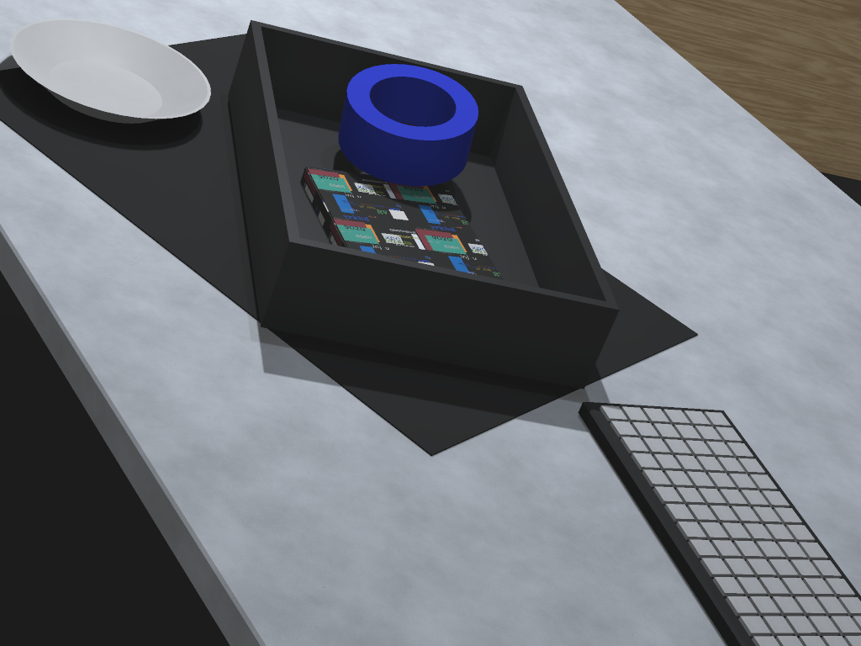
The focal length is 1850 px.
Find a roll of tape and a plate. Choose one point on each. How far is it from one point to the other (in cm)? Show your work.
Roll of tape: at (403, 143), depth ≈ 155.7 cm
Plate: at (109, 71), depth ≈ 162.3 cm
Difference across the image ≈ 26.7 cm
Depth difference = 162.3 − 155.7 = 6.6 cm
Total distance = √(difference across the image² + depth difference²) = √(26.7² + 6.6²) = 27.5 cm
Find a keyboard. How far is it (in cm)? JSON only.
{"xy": [728, 526], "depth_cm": 131.0}
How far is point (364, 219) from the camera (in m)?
1.513
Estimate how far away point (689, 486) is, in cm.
134.0
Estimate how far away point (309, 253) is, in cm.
133.1
